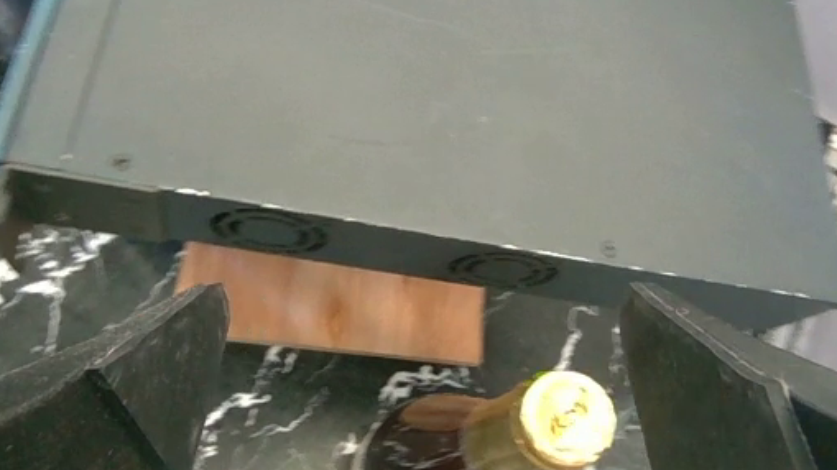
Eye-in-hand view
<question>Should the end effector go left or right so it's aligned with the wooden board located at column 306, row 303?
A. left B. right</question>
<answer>A</answer>
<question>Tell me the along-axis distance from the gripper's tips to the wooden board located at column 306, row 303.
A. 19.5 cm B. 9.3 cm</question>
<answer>A</answer>
